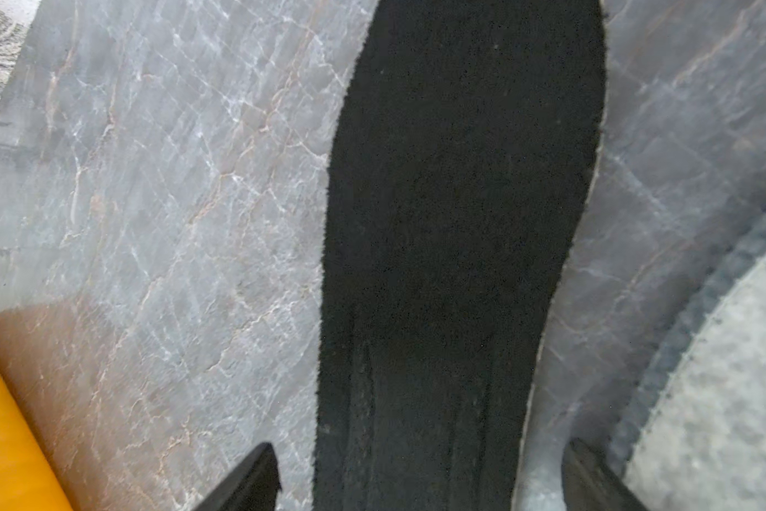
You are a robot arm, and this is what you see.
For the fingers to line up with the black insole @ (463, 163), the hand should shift 1.3 cm to the right.
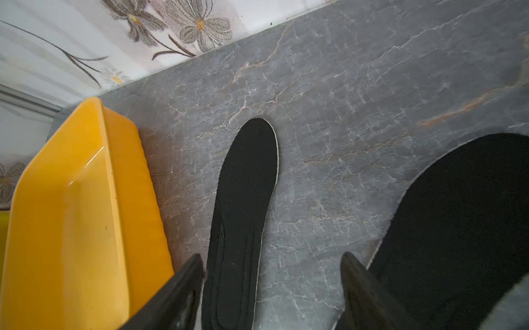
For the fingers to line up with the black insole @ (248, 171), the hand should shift 2.5 cm to the left.
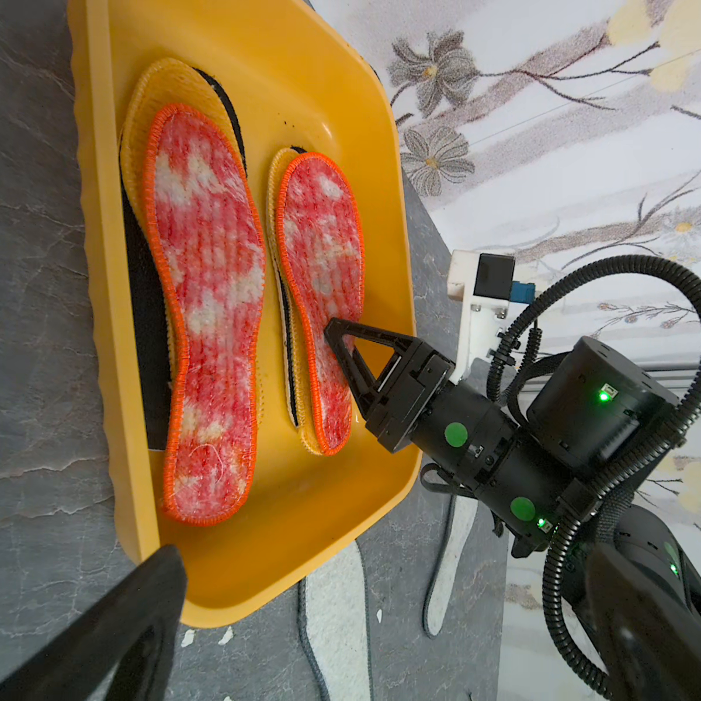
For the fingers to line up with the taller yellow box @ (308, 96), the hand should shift 7.0 cm to the left.
